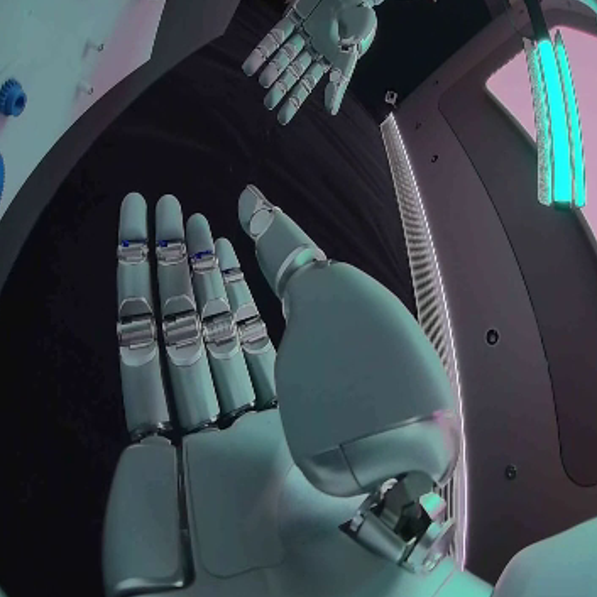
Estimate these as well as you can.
Give me the range from the camera to the surface at 467,393. Report lengths in m. -> 1.11 meters
Estimate depth: the surface at 427,48. Report lengths in m. -> 1.81 meters
Next: the surface at 435,104 or the surface at 471,376, which is closer to the camera? -> the surface at 471,376
Would you say the surface at 477,129 sits under 0.7 meters away from the camera? True or false? -> false
Tell me the distance from the camera to the surface at 454,80. Report lengths in m. -> 1.72 meters
Let me know the depth of the surface at 467,220. Report lengths in m. -> 1.39 meters
How far would I have to move to get from the surface at 454,80 to the surface at 467,220 in a straight line in m? -> 1.60 meters
